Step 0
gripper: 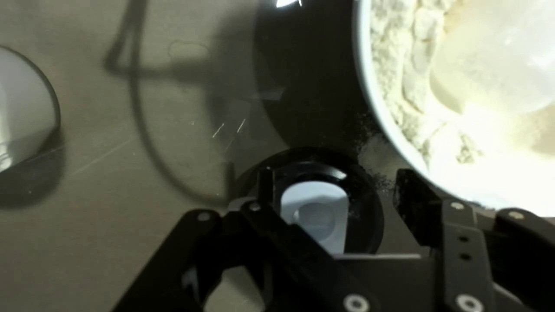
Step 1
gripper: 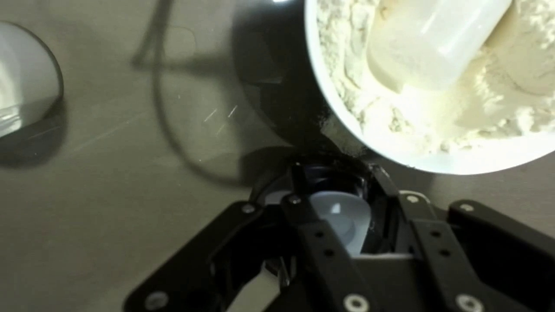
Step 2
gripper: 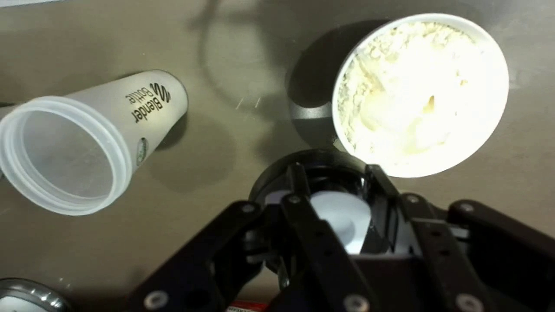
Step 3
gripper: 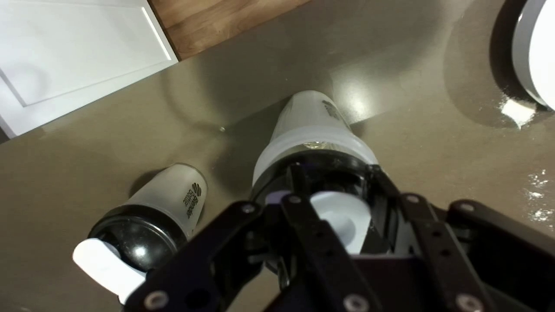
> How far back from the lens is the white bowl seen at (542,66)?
around 11.4 inches
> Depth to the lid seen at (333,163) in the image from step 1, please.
around 7.3 inches
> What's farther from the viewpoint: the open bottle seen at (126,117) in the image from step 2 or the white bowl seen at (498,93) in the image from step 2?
the white bowl
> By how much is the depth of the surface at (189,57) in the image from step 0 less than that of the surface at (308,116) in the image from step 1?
1.9 inches
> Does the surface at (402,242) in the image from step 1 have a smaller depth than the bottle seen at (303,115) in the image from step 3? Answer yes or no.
yes
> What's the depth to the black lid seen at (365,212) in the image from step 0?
around 7.6 inches
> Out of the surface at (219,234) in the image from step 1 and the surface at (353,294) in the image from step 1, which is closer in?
the surface at (353,294) in the image from step 1
